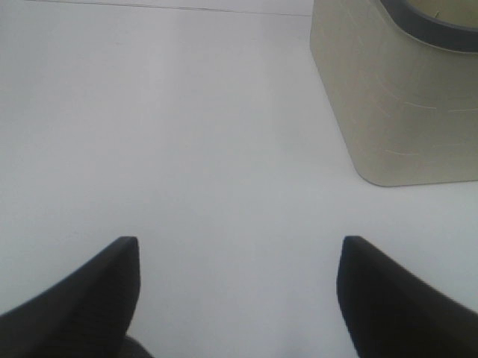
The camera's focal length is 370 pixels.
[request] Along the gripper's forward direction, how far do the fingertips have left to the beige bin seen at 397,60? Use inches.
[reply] 8.5 inches
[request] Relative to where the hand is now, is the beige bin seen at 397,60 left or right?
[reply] right
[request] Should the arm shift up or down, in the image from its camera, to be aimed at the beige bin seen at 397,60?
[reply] up
